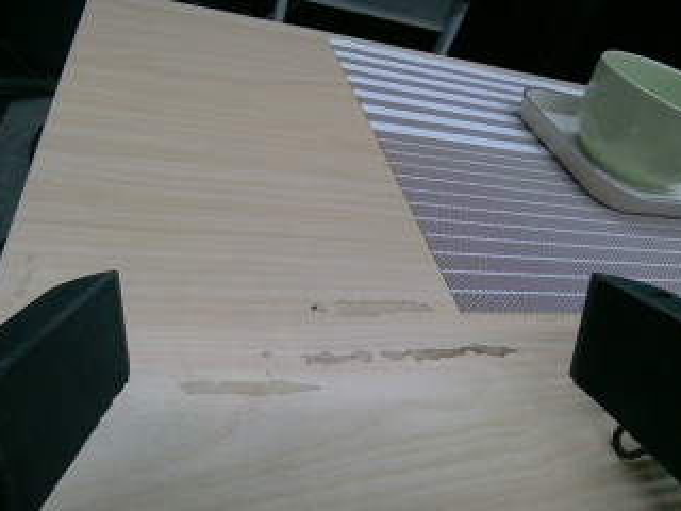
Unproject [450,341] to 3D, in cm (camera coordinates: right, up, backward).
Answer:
(4.7, -3.7, -20.4)

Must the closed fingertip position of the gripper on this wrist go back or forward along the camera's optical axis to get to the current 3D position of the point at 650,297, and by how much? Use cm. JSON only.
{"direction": "back", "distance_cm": 3.9}

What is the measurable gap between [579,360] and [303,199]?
175mm

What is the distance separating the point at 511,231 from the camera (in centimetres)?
27.9

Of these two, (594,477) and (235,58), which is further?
(235,58)

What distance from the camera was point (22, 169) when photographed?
108.8 centimetres

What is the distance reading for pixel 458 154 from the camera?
1.071 feet

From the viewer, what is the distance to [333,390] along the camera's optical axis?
0.557ft

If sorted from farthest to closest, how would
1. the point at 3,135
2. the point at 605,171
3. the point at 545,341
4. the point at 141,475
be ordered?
the point at 3,135
the point at 605,171
the point at 545,341
the point at 141,475

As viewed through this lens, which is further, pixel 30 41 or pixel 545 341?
pixel 30 41

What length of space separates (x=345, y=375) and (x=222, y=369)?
0.05 meters

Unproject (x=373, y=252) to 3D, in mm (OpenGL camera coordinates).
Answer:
(16, 2, -230)

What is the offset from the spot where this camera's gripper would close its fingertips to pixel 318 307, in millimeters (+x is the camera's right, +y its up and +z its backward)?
(-11, -14, -81)

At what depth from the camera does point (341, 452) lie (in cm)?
15.5

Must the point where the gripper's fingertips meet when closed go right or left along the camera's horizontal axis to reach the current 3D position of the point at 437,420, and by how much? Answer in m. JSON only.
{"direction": "right", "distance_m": 0.034}

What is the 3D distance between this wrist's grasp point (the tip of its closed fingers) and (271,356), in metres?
0.07

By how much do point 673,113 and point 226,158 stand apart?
0.942ft

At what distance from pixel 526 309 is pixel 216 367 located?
0.505ft

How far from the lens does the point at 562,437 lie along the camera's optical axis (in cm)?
18.7

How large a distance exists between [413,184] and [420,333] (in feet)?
0.37

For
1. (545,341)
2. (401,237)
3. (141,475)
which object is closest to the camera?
(141,475)

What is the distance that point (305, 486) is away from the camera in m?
0.14

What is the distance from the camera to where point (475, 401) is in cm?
18.6

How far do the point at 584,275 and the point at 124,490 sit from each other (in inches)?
9.85

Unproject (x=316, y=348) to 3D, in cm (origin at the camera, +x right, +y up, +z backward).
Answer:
(-1.0, -3.6, -18.1)

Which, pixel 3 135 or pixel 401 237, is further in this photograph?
pixel 3 135

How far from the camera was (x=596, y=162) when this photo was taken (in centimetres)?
36.3
